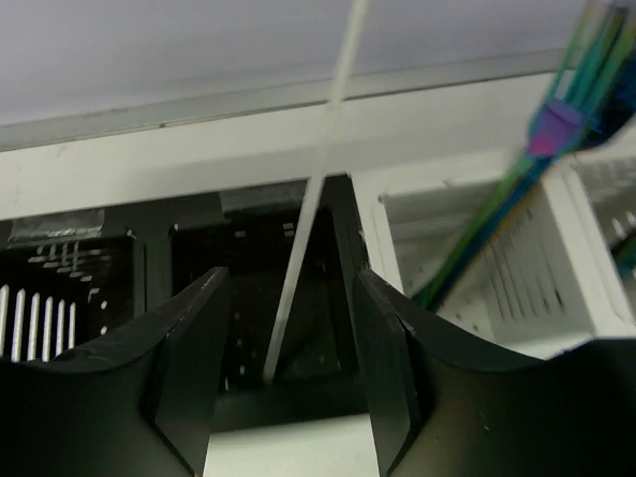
If someone at the camera is told to take the rightmost of the two, which do they pick, the white chopstick at (310, 221) or the iridescent fork at (551, 133)?
the iridescent fork
Suppose the picture is drawn on a screen starting at its top row. Which shows up first, the iridescent fork at (551, 133) or the white chopstick at (310, 221)?
the iridescent fork
To tow the black caddy at (153, 253) toward the nearer side edge of the picture, do you pull it right?
no
Where should a robot be, right or left of the iridescent fork at (551, 133), to pull it away from the side edge of the picture it's nearest?
left
To avoid crossing, the arm entering from the image's right edge should take which object, the black caddy at (153, 253) or the white chopstick at (310, 221)?
the white chopstick
